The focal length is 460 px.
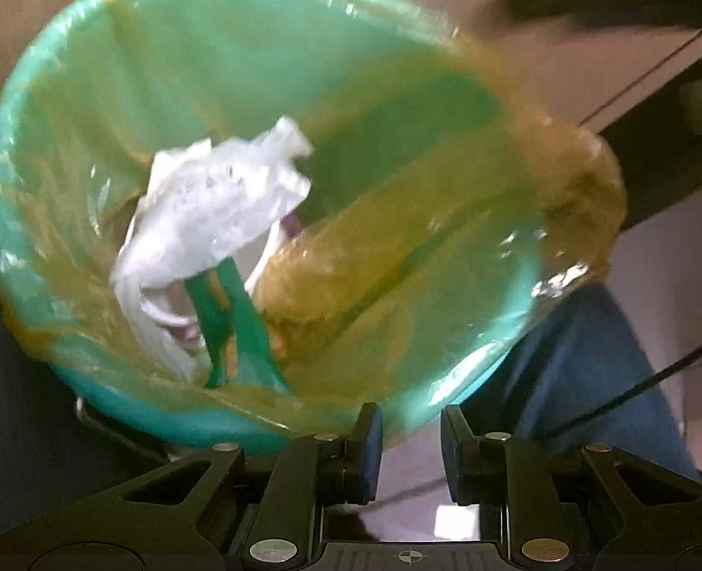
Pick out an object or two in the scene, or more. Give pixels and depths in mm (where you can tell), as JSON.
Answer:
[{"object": "bin", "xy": [98, 21], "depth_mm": 192}, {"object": "green strip", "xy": [235, 318], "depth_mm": 256}, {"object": "crumpled white wrapper", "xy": [216, 212], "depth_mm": 269}, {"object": "yellowish bag", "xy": [562, 187]}]

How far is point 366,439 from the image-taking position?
105 millimetres

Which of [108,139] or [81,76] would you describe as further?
[108,139]

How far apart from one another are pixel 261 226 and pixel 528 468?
0.743 ft

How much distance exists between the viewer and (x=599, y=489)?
0.07 m

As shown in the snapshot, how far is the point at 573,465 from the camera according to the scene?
0.08 metres

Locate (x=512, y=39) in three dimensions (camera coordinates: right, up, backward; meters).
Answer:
(0.121, 0.196, -0.312)

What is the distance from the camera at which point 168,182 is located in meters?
0.30

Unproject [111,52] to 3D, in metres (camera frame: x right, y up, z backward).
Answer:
(-0.141, 0.132, -0.216)

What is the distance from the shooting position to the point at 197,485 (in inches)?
3.01

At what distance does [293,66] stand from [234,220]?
0.12 metres

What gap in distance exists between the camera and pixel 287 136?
0.30 metres

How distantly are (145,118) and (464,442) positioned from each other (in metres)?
0.29

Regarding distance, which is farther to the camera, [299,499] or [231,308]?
[231,308]

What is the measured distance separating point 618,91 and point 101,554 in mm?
429

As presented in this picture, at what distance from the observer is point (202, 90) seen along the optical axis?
28.9cm

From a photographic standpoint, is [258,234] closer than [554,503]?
No

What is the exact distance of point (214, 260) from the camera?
0.887 ft
